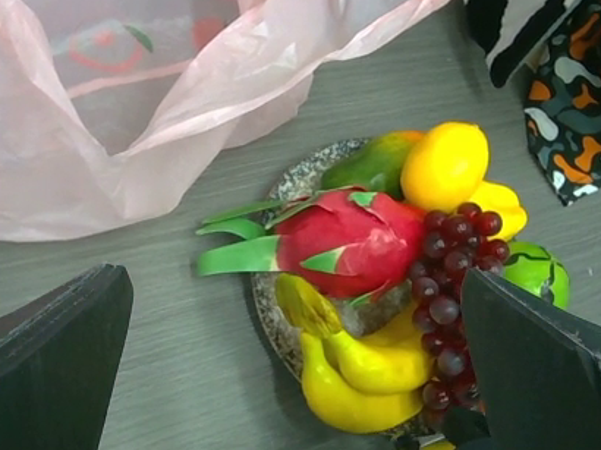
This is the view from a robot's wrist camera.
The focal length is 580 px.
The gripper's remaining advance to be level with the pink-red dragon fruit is 17 cm.
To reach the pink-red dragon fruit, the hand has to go right.
